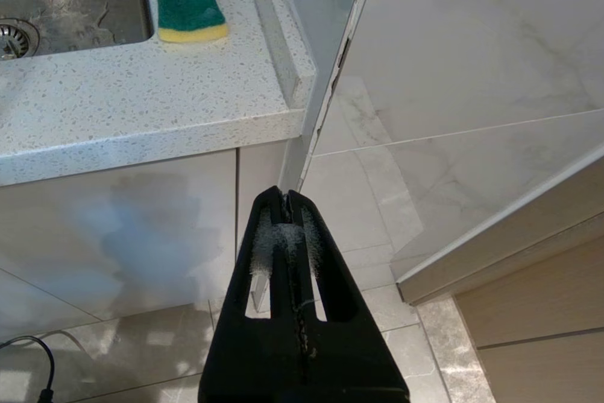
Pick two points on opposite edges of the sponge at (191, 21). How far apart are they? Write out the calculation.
Real size ≈ 5.8 cm
Opposite edges: (157, 21), (225, 21)
Size in the image = 225 - 157 = 68 px
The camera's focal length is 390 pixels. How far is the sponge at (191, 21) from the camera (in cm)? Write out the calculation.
Distance from the camera = focal length * real size / size in the image = 390 * 5.8 / 68 = 33.3 cm
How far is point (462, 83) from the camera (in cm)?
30.1
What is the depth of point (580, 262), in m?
0.656
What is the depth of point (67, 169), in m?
0.318
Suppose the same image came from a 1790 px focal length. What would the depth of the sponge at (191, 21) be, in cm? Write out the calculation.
Distance from the camera = focal length * real size / size in the image = 1790 * 5.8 / 68 = 152.7 cm
